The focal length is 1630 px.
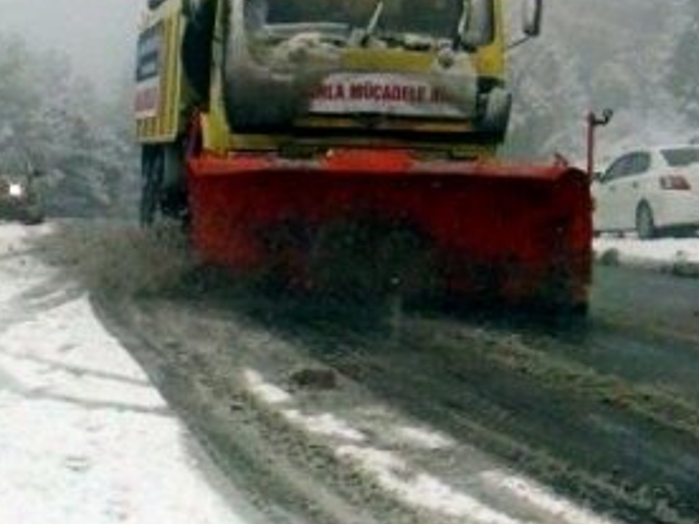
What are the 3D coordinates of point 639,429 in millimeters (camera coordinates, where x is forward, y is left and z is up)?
(6724, -1185, -686)

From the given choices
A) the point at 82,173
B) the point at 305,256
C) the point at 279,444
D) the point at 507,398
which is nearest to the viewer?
the point at 279,444

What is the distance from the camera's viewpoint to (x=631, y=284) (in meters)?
14.9

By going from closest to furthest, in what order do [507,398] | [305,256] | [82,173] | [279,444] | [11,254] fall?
[279,444] → [507,398] → [305,256] → [11,254] → [82,173]

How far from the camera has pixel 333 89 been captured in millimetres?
12095

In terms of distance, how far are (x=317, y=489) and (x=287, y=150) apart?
6923mm

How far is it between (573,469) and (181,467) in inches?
55.1

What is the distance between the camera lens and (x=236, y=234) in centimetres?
1136

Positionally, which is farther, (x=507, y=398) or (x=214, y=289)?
(x=214, y=289)

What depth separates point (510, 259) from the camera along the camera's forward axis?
1146 centimetres

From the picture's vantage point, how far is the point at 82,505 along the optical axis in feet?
16.8

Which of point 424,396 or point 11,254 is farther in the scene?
point 11,254

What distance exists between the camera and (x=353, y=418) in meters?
6.87

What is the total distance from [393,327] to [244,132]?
265 centimetres

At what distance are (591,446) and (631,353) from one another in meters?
3.02

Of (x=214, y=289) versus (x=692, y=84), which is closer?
(x=214, y=289)

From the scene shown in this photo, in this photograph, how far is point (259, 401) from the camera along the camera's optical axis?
23.8ft

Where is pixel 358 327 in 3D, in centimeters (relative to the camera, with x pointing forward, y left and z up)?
(1011, -5, -41)

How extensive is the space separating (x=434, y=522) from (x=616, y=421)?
206 centimetres

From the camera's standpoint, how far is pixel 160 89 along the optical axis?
16.6 meters

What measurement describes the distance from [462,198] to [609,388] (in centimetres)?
372

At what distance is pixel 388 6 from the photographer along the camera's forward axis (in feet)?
41.9

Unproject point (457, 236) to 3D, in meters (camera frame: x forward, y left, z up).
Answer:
(11.39, -0.74, 0.17)
